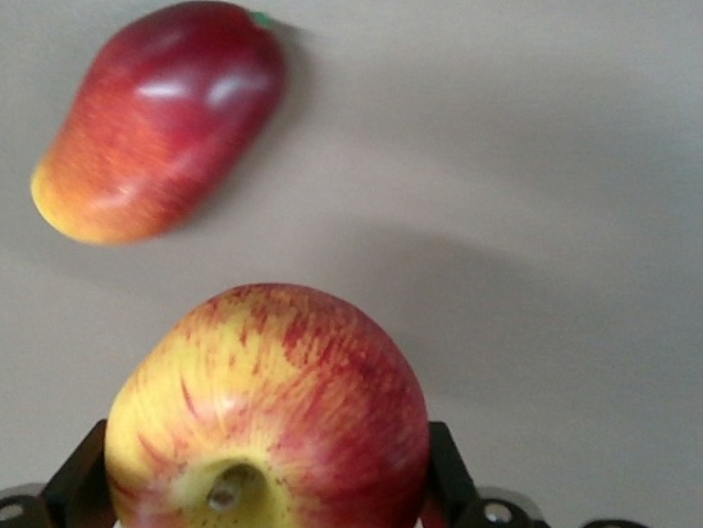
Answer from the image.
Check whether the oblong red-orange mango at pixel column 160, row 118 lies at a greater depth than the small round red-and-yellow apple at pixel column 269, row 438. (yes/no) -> Yes.
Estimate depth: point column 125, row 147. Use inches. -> About 8.0 inches.
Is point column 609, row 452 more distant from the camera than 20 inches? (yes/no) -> No.
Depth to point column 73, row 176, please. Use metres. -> About 0.212 metres.
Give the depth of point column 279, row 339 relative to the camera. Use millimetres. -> About 122 millimetres.
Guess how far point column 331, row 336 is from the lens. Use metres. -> About 0.126 metres.
